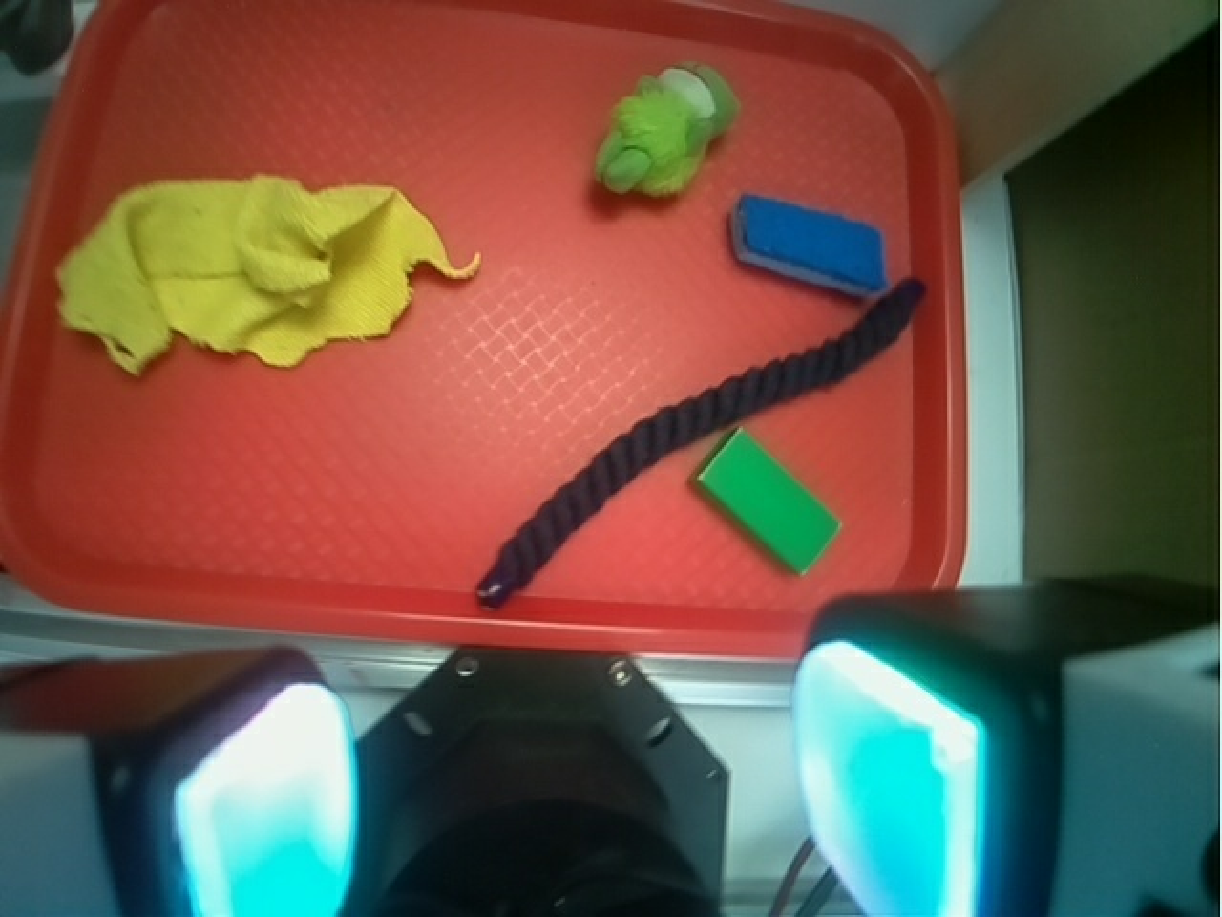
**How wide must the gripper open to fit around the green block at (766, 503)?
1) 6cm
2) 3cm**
2

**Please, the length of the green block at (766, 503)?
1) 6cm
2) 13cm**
1

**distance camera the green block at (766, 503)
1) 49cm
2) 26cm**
2

